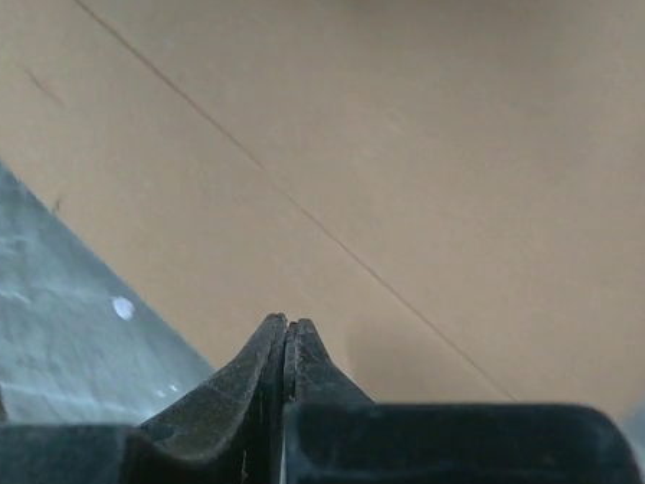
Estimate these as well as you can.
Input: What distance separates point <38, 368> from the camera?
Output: 265 millimetres
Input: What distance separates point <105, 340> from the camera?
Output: 260 millimetres
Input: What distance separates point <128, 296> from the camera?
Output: 259 millimetres
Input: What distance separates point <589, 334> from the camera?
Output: 175 millimetres
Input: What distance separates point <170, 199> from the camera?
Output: 201 millimetres
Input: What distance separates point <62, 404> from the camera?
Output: 263 millimetres
